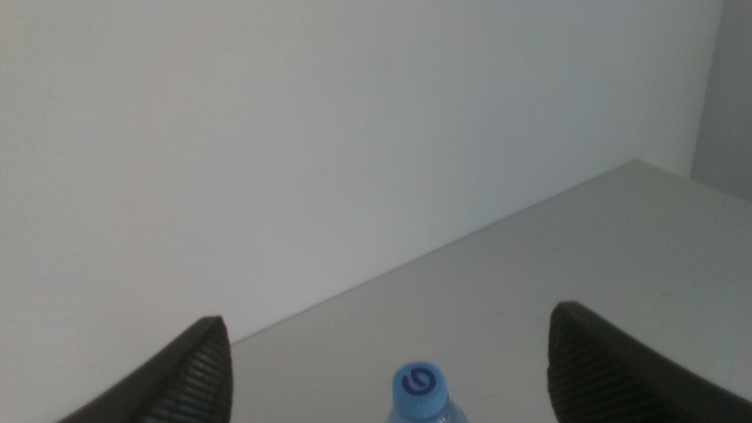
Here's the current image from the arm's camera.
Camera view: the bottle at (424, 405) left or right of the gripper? It's right for the bottle at (424, 405).
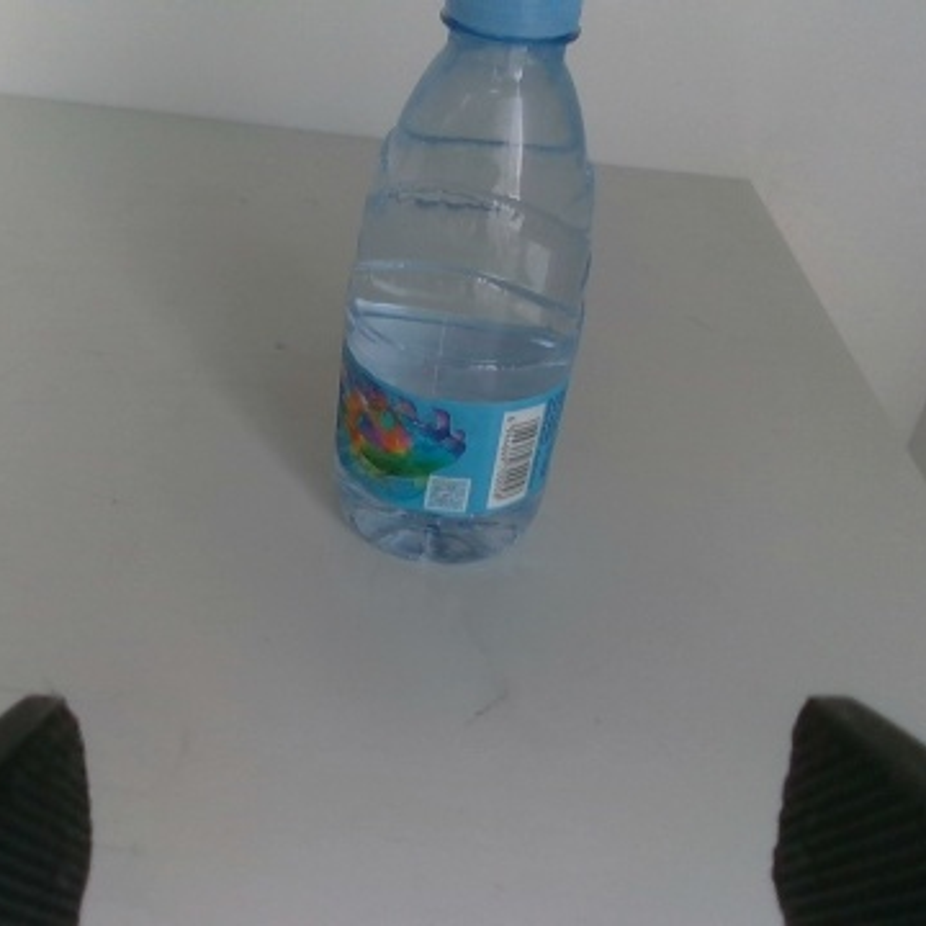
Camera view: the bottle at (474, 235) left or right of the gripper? It's right for the bottle at (474, 235).
